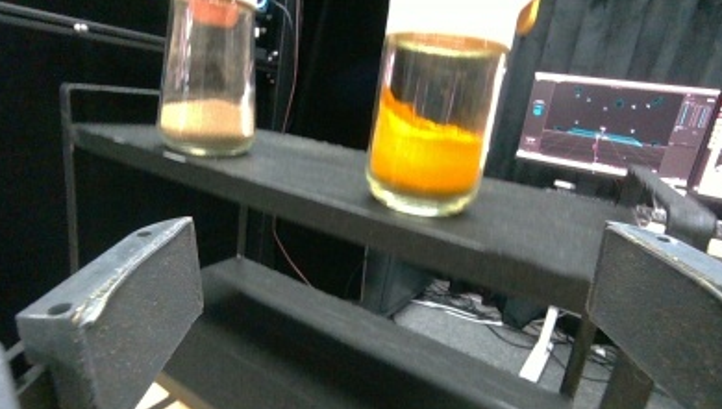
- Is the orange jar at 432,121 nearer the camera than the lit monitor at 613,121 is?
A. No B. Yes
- B.
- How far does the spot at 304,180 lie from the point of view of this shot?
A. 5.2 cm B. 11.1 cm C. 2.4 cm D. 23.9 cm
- D.
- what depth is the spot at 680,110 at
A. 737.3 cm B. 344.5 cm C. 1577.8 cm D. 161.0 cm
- D.
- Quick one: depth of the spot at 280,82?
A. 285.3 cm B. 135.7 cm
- B.
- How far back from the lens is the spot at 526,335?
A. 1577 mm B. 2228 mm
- B.
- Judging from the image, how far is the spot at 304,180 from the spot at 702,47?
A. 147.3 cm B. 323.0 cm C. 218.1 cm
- C.
